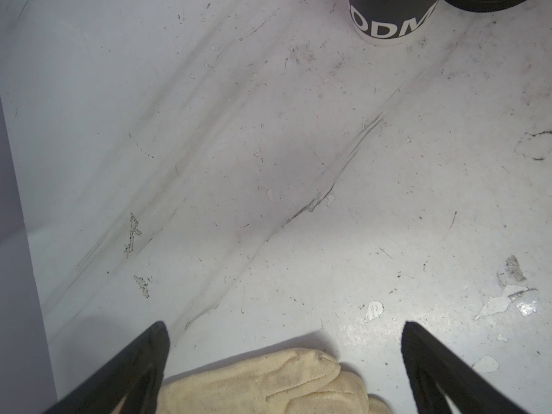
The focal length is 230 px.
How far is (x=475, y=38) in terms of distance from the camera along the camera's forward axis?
16.6 cm

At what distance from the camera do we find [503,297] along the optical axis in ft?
0.537

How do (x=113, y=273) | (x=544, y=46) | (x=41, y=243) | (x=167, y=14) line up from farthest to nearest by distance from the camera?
(x=41, y=243) → (x=113, y=273) → (x=167, y=14) → (x=544, y=46)

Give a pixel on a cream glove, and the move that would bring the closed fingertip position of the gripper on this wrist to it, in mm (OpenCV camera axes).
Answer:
(267, 383), offset (-11, 100, 119)

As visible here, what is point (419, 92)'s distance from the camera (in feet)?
0.585

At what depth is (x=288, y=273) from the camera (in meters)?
0.216

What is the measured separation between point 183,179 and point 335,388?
23.0cm

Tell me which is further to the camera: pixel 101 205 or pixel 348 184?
pixel 101 205

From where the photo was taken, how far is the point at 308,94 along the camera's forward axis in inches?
8.12

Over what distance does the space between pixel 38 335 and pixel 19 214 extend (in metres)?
0.155

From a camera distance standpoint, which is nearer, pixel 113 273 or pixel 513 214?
pixel 513 214

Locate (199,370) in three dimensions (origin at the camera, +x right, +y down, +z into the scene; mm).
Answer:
(-78, 158, 248)

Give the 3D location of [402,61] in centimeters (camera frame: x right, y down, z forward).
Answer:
(10.3, -11.0, 18.2)

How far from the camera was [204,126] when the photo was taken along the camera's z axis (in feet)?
0.789

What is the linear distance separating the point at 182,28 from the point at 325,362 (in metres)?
0.328

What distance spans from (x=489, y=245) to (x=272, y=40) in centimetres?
24.2

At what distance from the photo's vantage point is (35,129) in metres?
0.321

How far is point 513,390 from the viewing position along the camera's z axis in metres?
0.163
